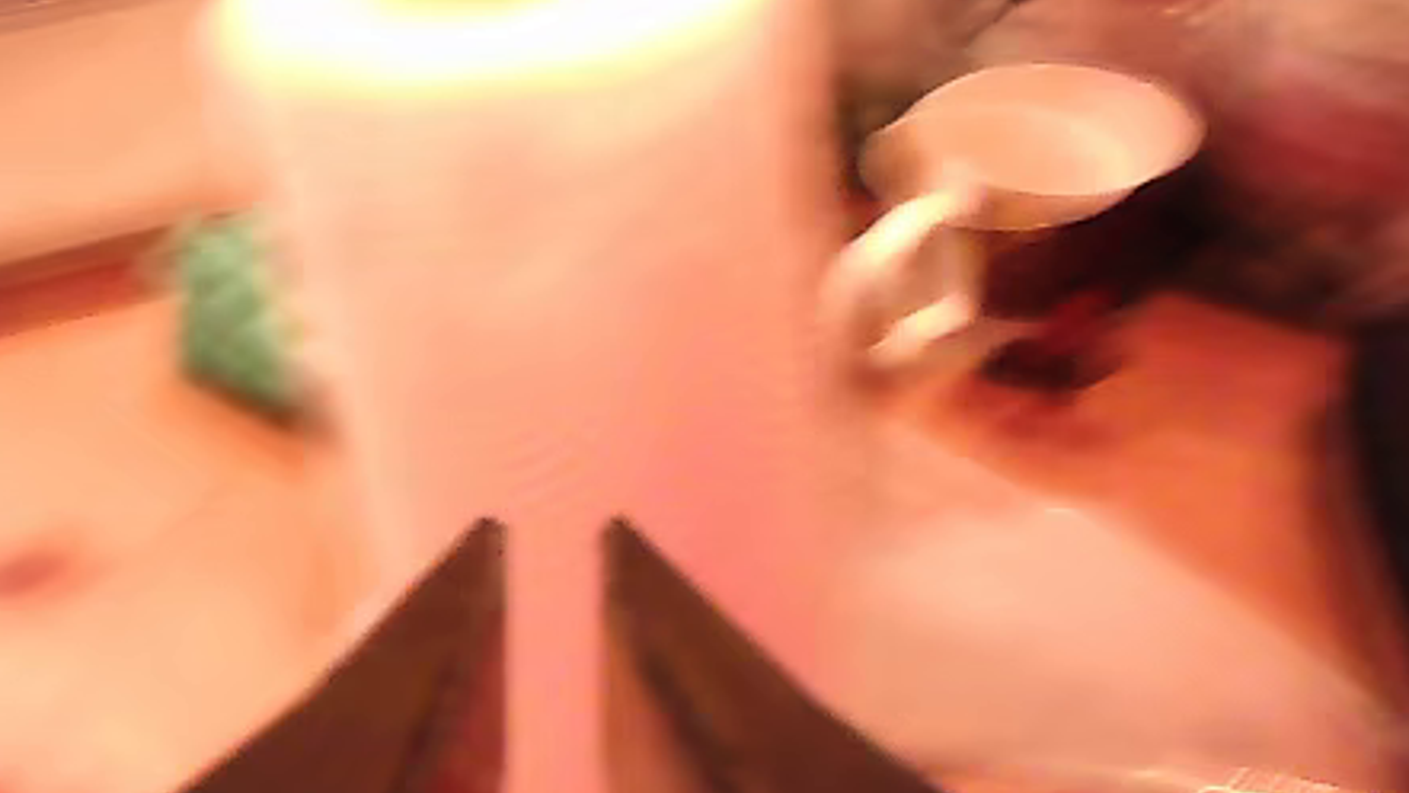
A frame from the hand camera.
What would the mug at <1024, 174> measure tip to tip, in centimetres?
11.7 centimetres
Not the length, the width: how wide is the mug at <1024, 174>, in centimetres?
8.3 centimetres
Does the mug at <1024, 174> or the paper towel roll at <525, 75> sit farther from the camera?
the mug
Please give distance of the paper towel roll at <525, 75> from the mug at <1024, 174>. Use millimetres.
295 millimetres
